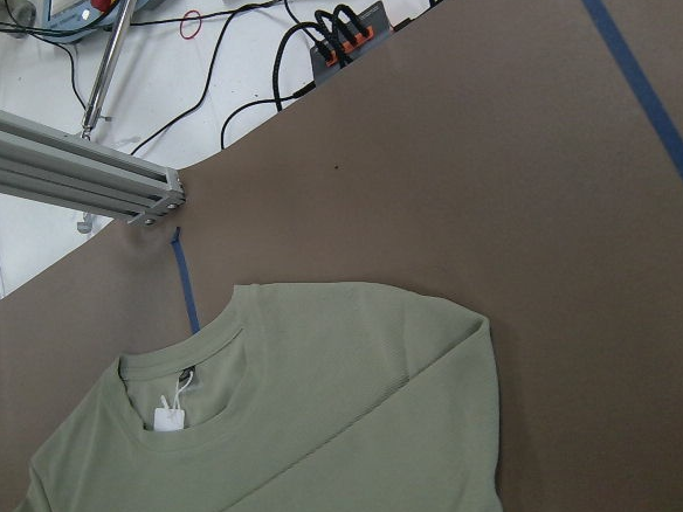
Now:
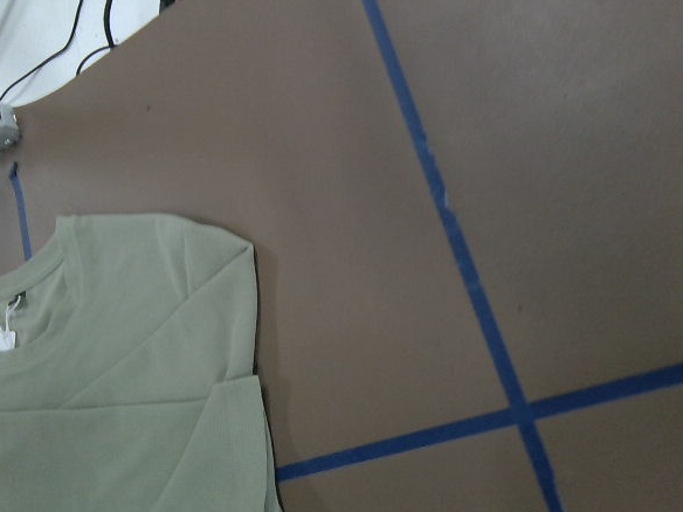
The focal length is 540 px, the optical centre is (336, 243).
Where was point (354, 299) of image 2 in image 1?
[639, 385]
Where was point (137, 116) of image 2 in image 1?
[324, 176]
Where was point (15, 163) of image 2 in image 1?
[178, 228]
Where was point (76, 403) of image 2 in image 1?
[266, 495]
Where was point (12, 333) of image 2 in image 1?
[180, 412]
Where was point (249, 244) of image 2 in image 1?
[484, 319]
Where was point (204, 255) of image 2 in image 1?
[425, 329]
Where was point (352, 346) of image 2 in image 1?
[642, 441]
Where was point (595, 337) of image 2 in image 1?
out of view
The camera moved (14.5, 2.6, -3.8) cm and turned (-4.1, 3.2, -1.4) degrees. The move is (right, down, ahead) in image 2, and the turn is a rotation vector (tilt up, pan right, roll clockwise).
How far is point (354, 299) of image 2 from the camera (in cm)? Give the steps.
Match in image 1: (639, 385)
Lens distortion: small
With the camera's turn undone = (639, 385) rotated by (4.1, -3.2, 1.4) degrees = (593, 348)
Parallax in x = 593 - 354 = 239 px
Pixels from centre = 593 - 336 = 257 px
Depth = (focal length * move right - pixels from centre * move ahead) / parallax = (540 * 14.5 - 257 * (-3.8)) / 239 = (7830 - (-976.6)) / 239 = 8806.6 / 239 = 36.8 cm
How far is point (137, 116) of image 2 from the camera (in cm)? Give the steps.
Match in image 1: (324, 176)
Lens distortion: small
With the camera's turn undone = (324, 176) rotated by (4.1, -3.2, 1.4) degrees = (296, 135)
Parallax in x = 296 - 137 = 159 px
Pixels from centre = 296 - 336 = -40 px
Depth = (focal length * move right - pixels from centre * move ahead) / parallax = (540 * 14.5 - (-40) * (-3.8)) / 159 = (7830 - 152) / 159 = 7678 / 159 = 48.3 cm
